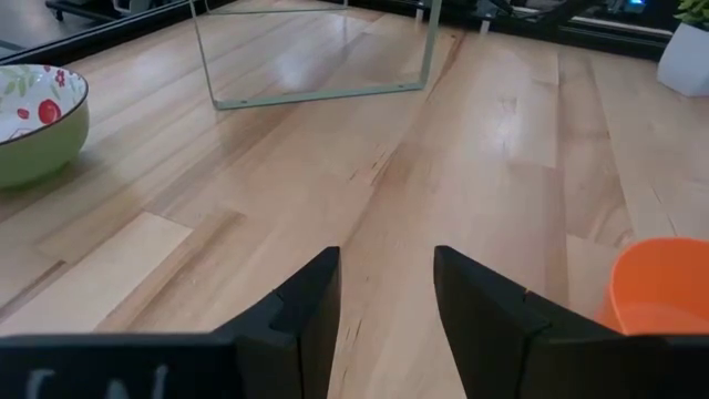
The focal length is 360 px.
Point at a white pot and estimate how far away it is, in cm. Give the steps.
Location: (682, 70)
Opposite edges: (683, 23), (683, 93)
Span in the image = 93 − 23 = 70 px
True span ≈ 7.9 cm
Depth = focal length × true span / span in the image = 360 × 7.9 / 70 = 40.6 cm
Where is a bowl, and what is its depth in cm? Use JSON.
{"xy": [42, 89], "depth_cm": 27.1}
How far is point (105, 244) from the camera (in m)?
0.21
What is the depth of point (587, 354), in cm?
4.5
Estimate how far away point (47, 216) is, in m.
0.23
